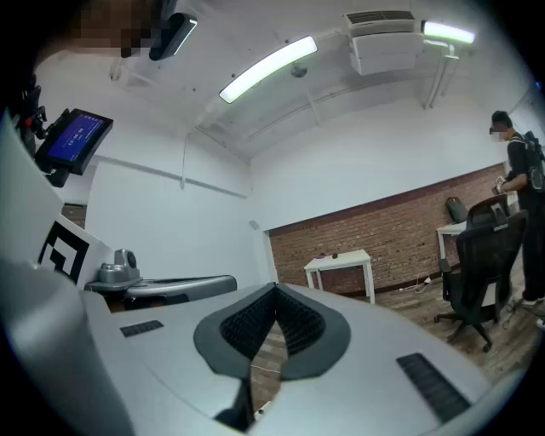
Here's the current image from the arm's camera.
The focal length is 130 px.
Comparing pixel (289, 277) and pixel (163, 223), the more distant object is pixel (289, 277).
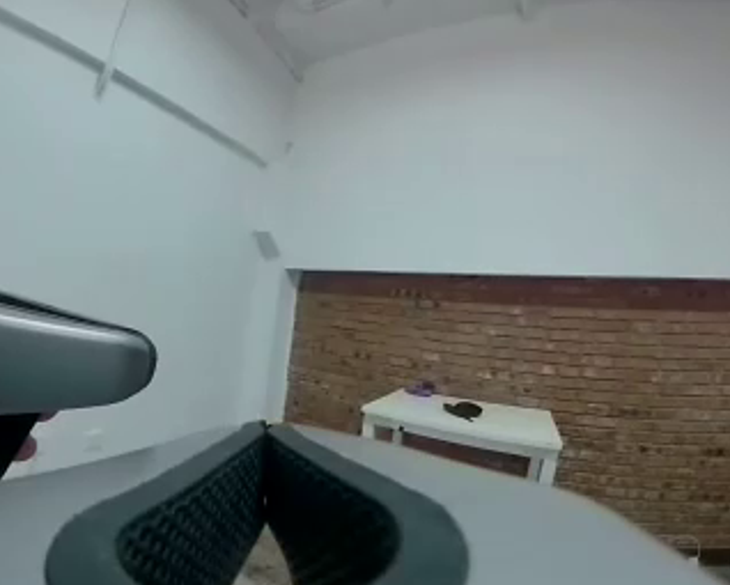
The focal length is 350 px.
Comparing pixel (304, 86) and pixel (258, 76), the more distant object is pixel (304, 86).
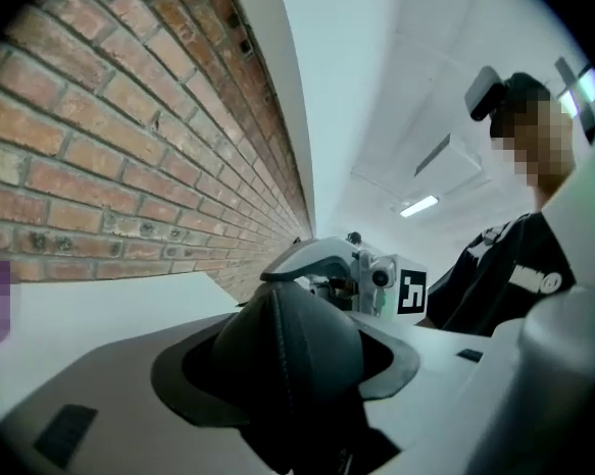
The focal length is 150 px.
Comparing pixel (410, 254) and pixel (345, 257), the more distant object is pixel (410, 254).
